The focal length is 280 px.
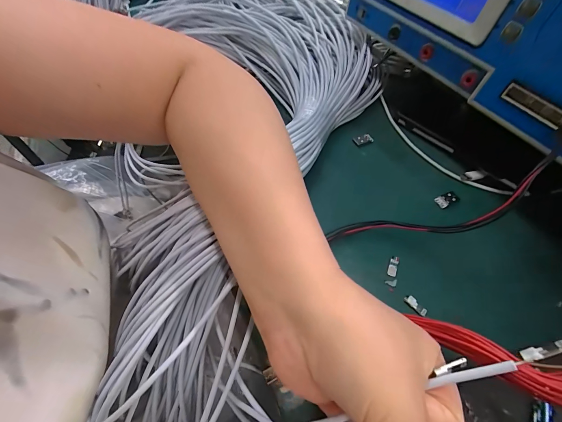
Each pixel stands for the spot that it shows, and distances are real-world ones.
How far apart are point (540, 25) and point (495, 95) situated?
50 millimetres

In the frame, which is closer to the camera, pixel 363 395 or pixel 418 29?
pixel 363 395

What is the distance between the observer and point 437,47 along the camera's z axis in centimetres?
24.9

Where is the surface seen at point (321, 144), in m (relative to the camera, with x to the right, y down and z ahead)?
(0.041, -0.067, 0.280)

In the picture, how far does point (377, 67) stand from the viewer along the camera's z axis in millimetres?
328

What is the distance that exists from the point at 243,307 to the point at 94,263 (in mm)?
134

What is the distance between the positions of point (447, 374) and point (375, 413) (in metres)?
0.046

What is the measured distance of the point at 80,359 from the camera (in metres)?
0.199

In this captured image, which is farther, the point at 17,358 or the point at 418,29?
the point at 418,29

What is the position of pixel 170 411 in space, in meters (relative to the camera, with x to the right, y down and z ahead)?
(-0.082, 0.148, 0.204)

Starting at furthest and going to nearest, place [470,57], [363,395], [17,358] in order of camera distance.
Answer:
[470,57] → [17,358] → [363,395]

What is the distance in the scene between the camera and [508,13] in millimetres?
198

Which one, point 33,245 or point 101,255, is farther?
point 101,255

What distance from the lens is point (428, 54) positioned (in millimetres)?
260

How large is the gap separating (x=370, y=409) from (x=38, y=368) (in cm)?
21.8

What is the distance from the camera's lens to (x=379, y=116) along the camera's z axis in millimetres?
332

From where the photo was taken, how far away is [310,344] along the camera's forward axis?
119 mm

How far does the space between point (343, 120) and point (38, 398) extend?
1.153 ft

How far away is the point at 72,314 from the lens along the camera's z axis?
0.194 meters

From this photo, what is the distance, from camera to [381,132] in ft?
1.039

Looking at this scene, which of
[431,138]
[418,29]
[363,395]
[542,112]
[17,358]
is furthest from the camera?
[431,138]

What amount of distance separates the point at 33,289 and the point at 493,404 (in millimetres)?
301

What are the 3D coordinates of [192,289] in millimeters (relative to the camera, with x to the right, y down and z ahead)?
(-66, 58, 207)
